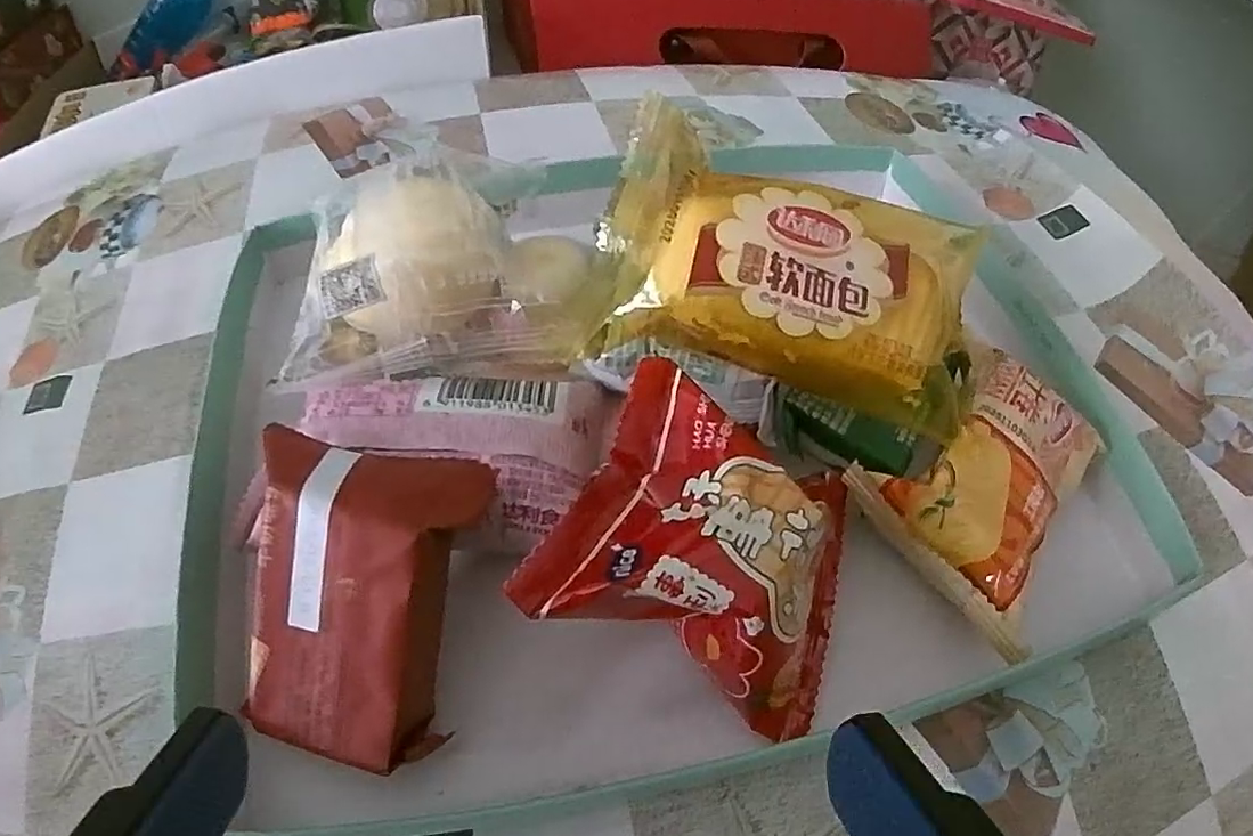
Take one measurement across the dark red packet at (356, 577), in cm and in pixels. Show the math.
Physical size: about 7.3 cm
Opposite edges: (322, 757), (380, 452)
Size in the image = sqrt((380 - 322)^2 + (757 - 452)^2) = 310 px
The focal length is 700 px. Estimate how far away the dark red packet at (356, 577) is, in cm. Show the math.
Depth = focal length * physical size / size in the image = 700 * 7.3 / 310 = 16.5 cm
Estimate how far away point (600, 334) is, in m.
0.17
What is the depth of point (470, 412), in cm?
18.1
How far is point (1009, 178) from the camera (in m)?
0.28
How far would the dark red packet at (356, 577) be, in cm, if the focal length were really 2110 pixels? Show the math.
Depth = focal length * physical size / size in the image = 2110 * 7.3 / 310 = 49.7 cm
